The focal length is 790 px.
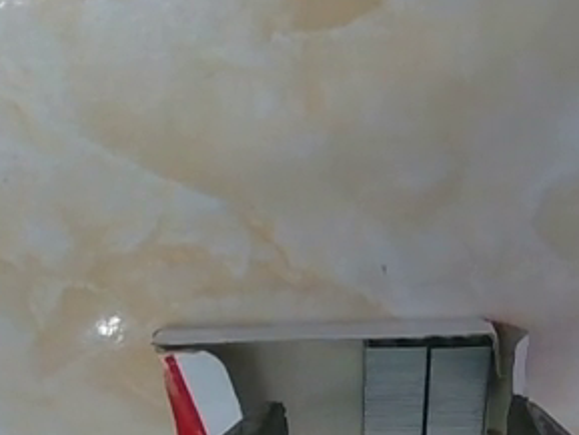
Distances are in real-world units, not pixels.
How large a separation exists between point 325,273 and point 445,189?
0.095 ft

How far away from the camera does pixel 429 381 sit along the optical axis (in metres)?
0.156

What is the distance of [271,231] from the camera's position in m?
0.155

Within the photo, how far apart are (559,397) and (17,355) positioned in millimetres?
114

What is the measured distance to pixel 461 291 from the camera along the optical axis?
0.513 feet

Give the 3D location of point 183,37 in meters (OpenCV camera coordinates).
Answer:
(-0.018, -0.030, 0.144)

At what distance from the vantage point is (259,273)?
15.8 centimetres

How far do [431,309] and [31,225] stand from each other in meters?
0.078

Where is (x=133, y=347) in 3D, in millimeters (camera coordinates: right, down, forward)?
(-31, 27, 164)

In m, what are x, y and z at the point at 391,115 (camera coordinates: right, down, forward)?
(0.019, -0.018, 0.146)

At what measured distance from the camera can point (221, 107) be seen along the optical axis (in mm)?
148

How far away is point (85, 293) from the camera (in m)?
0.161

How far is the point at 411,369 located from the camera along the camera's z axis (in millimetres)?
155

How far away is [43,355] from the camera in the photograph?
0.544 feet

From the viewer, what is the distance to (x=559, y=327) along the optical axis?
15.8cm

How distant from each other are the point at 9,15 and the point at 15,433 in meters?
0.085

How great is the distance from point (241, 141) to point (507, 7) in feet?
0.175
